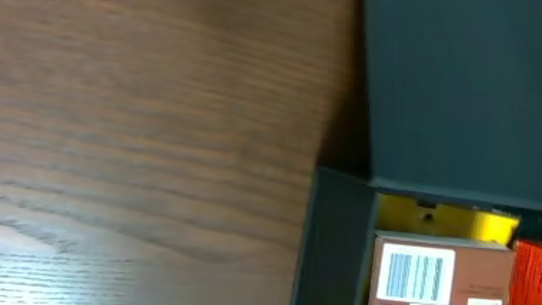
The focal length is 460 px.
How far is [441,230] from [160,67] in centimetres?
19.2

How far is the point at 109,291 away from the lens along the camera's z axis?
0.28 m

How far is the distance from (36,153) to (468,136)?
239mm

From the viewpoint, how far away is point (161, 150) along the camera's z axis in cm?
28.0

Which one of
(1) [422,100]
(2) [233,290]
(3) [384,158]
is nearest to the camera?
(3) [384,158]

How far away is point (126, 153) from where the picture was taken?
275 millimetres

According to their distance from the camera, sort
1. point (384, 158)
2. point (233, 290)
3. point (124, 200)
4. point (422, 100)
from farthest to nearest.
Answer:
point (233, 290) → point (124, 200) → point (422, 100) → point (384, 158)

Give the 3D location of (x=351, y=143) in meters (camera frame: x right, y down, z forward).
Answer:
(0.055, -0.006, 0.309)

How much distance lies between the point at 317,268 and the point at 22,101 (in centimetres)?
18.8

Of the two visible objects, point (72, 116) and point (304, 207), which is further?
point (304, 207)

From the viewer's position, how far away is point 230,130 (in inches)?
11.35

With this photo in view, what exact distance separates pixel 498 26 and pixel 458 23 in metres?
0.04

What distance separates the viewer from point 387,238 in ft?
0.76

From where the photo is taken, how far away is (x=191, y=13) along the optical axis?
0.28m

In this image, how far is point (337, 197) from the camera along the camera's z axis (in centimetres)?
26.9

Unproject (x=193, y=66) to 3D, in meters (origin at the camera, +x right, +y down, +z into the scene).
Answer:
(-0.044, -0.050, 0.279)

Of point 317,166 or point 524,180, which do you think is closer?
point 524,180

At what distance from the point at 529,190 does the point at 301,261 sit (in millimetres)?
150

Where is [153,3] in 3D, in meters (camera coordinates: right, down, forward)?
(-0.065, -0.083, 0.270)

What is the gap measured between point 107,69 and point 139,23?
3.1cm

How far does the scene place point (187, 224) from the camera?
288 millimetres

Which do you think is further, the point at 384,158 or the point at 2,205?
the point at 2,205

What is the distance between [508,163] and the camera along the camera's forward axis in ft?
0.85
